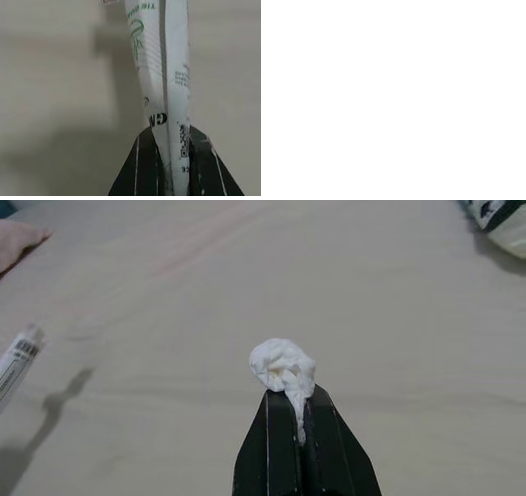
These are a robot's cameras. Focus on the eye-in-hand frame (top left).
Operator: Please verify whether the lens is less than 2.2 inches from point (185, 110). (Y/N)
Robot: N.
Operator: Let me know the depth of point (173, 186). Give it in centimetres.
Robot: 7.6 centimetres.
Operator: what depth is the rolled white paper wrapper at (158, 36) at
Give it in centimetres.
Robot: 8.5 centimetres.
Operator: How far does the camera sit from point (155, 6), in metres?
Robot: 0.088 metres.
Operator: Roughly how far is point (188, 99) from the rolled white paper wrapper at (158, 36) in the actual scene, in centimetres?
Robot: 2.0 centimetres.
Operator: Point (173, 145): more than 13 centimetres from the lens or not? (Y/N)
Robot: N.
